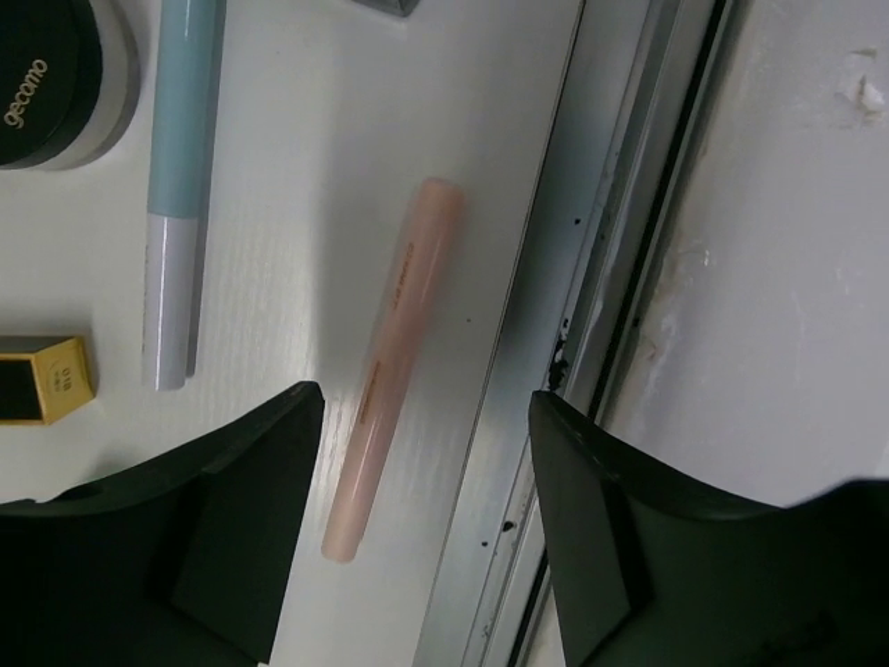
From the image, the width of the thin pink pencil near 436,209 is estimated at 13 millimeters.
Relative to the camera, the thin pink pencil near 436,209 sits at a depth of 164 millimeters.
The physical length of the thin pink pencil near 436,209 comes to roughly 131 millimeters.
